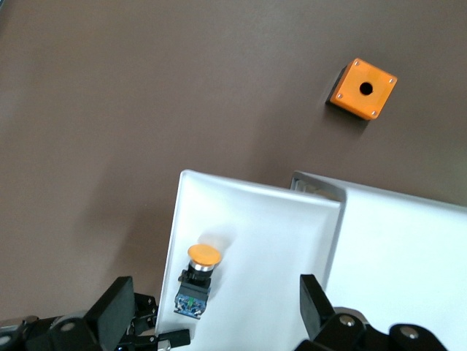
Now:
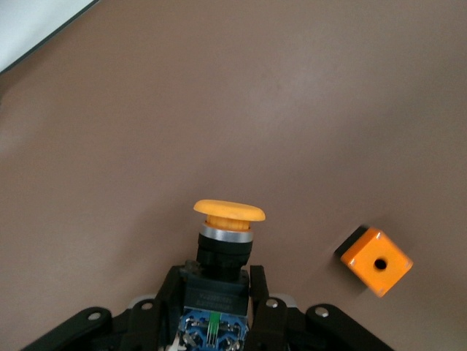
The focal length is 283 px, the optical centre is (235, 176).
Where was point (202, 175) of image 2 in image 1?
[181, 75]
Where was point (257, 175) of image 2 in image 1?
[230, 57]
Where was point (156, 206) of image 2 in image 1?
[152, 118]
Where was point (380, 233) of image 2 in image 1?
[357, 61]
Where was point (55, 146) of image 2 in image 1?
[48, 97]
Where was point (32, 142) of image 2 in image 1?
[29, 101]
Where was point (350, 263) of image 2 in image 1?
[337, 99]
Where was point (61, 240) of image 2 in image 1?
[85, 176]
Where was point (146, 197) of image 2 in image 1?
[140, 113]
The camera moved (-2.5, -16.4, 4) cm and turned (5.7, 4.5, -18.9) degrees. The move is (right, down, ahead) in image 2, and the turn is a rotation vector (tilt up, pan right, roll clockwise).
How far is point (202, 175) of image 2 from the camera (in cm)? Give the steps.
Match in image 1: (181, 75)
Lens distortion: small
With the camera's turn undone = (181, 75) rotated by (-5.7, -4.5, 18.9) degrees = (191, 89)
Parallax in y = 89 − 175 = -86 px
Pixels from centre = 89 − 176 = -87 px
Depth = (focal length × move down − pixels from centre × move ahead) / parallax = (283 × (-16.4) − (-87) × 4) / (-86) = (-4641.2 − (-348)) / (-86) = -4293.2 / (-86) = 49.9 cm
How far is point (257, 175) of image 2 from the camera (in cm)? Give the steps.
Match in image 1: (230, 57)
Lens distortion: small
With the camera's turn undone = (230, 57) rotated by (-5.7, -4.5, 18.9) degrees = (242, 90)
Parallax in y = 90 − 175 = -85 px
Pixels from centre = 90 − 176 = -86 px
Depth = (focal length × move down − pixels from centre × move ahead) / parallax = (283 × (-16.4) − (-86) × 4) / (-85) = (-4641.2 − (-344)) / (-85) = -4297.2 / (-85) = 50.6 cm
